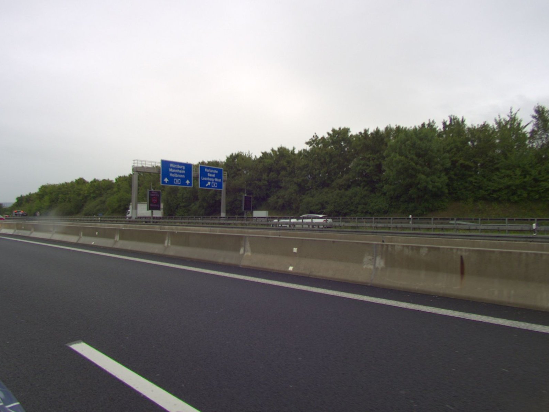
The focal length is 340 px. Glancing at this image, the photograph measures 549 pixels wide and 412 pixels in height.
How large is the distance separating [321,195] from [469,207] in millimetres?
18686

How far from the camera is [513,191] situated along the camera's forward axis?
37.4 metres

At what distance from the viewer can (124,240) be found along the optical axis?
41.8 ft

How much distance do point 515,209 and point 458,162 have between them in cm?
752

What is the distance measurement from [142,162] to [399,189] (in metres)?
33.0

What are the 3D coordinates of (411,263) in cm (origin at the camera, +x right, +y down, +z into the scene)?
(246, 100, 630)

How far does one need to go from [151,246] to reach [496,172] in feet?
131

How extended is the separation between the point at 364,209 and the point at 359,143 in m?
11.0

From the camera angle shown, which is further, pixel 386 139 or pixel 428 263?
pixel 386 139

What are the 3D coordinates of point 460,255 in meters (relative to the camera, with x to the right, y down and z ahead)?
(3.09, 0.81, 5.88)

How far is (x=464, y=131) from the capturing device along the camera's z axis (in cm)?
4338

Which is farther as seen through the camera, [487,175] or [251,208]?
[251,208]

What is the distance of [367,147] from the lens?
48167mm

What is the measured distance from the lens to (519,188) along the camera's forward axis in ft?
122

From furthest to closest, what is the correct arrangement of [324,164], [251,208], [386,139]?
1. [251,208]
2. [324,164]
3. [386,139]

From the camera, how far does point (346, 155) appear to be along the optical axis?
172 ft

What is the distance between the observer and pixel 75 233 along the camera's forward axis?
15.8 m

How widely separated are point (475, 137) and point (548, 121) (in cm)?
650

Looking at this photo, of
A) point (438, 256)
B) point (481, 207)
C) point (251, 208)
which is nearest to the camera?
point (438, 256)

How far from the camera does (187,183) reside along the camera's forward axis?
50.4 meters

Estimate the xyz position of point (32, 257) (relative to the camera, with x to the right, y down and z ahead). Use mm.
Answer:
(-8240, 1697, 11205)

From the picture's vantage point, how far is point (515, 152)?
119 ft

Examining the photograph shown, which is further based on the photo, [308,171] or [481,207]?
[308,171]
